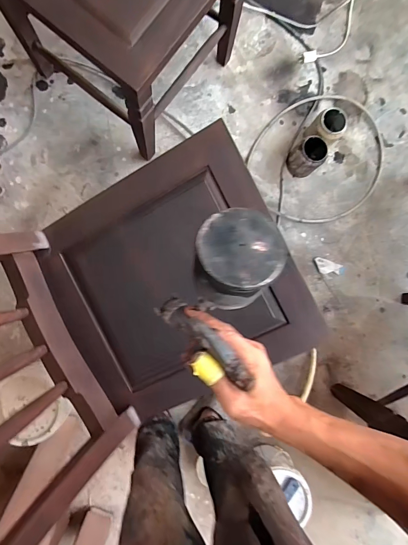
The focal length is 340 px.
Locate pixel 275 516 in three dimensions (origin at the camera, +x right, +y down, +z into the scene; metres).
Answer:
(0.125, 0.427, 0.605)

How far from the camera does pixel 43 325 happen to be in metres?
0.635

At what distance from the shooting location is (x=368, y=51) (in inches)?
50.70

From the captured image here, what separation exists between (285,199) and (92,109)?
721 millimetres

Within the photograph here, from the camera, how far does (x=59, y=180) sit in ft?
3.801

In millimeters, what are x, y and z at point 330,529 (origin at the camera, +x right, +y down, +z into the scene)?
(460, 935, 1255)

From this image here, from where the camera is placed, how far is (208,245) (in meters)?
0.293

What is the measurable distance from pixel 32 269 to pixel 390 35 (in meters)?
1.520

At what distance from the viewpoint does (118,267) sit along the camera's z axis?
70.2 cm

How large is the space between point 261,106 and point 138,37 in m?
0.614

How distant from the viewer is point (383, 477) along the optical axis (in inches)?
13.47

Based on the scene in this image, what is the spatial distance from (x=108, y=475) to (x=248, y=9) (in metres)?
1.698

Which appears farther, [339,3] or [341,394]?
[339,3]

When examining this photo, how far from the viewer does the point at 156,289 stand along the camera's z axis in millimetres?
722

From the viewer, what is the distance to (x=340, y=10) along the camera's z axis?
1287mm

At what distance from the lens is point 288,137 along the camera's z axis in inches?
48.74

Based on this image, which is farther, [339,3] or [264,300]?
[339,3]

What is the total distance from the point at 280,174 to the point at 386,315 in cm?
63.6

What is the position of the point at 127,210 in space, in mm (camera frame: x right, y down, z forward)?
(-149, -121, 676)

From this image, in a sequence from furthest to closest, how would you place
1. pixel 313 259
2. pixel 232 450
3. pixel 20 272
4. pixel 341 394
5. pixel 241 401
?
pixel 313 259 → pixel 341 394 → pixel 232 450 → pixel 20 272 → pixel 241 401

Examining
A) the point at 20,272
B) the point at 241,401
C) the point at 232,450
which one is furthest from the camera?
the point at 232,450

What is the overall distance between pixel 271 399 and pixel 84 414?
0.417 meters
